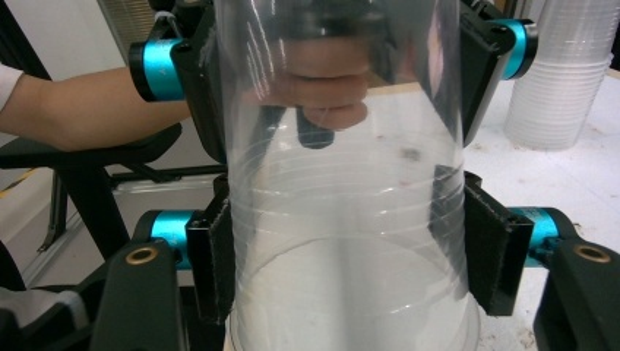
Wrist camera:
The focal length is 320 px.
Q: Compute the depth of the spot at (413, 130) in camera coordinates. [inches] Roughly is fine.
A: The camera is 3 inches from the spot at (413, 130).
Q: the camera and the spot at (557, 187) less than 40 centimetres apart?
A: yes
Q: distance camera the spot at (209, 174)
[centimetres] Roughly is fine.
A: Estimated at 154 centimetres.
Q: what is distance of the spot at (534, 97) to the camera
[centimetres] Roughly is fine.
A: Its depth is about 32 centimetres.
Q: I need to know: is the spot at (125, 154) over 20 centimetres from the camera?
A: yes
